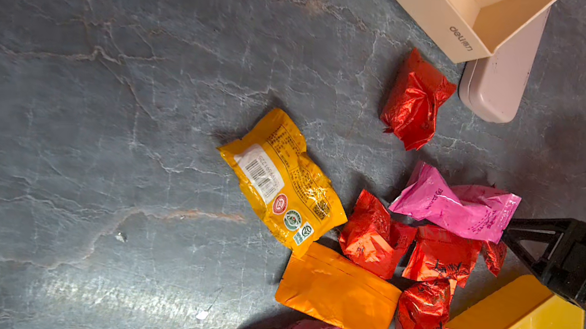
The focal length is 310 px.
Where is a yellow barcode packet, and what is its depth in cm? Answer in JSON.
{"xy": [286, 189], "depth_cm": 23.4}
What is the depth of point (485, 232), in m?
0.312
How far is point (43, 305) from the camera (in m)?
0.195
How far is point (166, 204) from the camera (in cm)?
21.9
